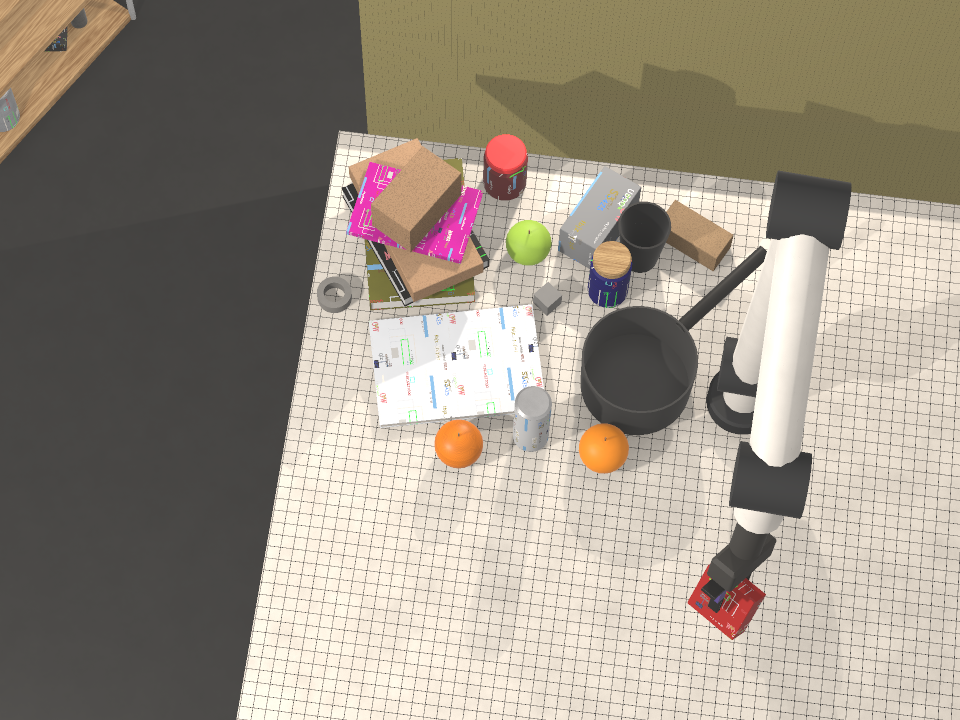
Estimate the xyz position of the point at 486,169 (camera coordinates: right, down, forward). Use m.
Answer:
(0.010, -0.289, 3.580)

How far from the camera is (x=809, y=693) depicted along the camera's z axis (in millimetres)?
3344

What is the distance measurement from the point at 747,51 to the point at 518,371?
70.5 centimetres

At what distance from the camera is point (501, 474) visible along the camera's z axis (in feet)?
11.382

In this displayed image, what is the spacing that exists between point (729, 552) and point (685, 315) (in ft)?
2.072

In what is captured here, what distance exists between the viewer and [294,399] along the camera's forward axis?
3512 mm

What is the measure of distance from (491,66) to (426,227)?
0.571 meters

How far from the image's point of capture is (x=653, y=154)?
4.178 m

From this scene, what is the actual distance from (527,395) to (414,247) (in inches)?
11.88

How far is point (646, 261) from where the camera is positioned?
3551mm

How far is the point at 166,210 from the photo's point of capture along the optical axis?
173.52 inches

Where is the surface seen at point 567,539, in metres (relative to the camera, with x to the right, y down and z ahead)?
(0.127, 0.261, 3.431)

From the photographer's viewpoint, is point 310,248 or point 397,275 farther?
point 310,248

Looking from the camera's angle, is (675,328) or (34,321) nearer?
(675,328)

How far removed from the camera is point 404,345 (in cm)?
353.5

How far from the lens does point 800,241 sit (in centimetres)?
271.7

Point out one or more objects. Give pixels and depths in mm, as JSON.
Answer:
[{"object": "cup", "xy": [644, 233], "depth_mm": 3596}, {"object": "cube", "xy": [547, 298], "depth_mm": 3548}]
